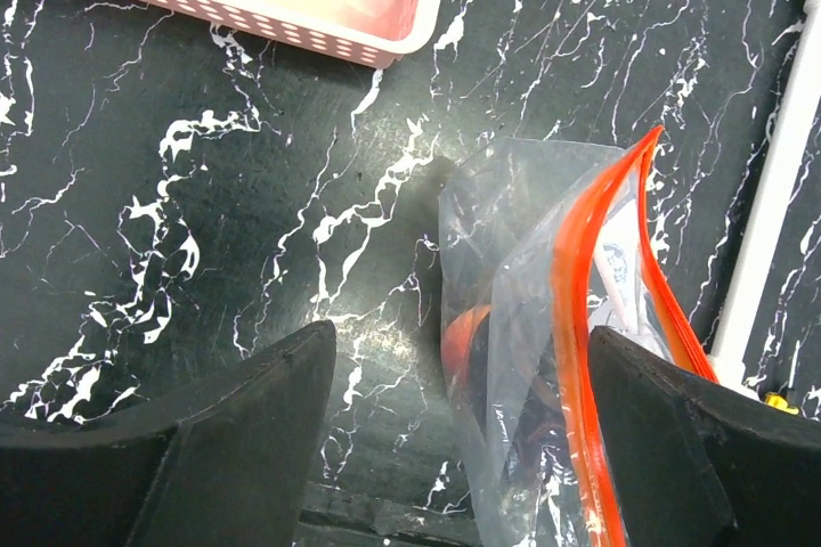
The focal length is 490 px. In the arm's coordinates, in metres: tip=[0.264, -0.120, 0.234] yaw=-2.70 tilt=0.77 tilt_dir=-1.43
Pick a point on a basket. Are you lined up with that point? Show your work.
Basket: at (356, 33)
Going straight down, the gripper lands at: (381, 260)
Gap right in the image ≈ -0.019 m
Gap up in the image ≈ 0.126 m
Image right, in the arm's axes = (cos(yaw), sin(yaw)) = (cos(-2.70), sin(-2.70)) = (-0.904, -0.427)
Image up, in the arm's axes = (-sin(yaw), cos(yaw)) = (0.427, -0.904)
Move = gap right × image right + gap up × image up = -0.019 × (-0.904, -0.427) + 0.126 × (0.427, -0.904) = (0.071, -0.106) m
Target = tip + move = (0.264, -0.120) + (0.071, -0.106) = (0.335, -0.226) m
Length of the move = √(0.071² + (-0.106)²) = 0.128 m
Lined up (within 0.02 m)? 0.128 ≥ 0.02, so no
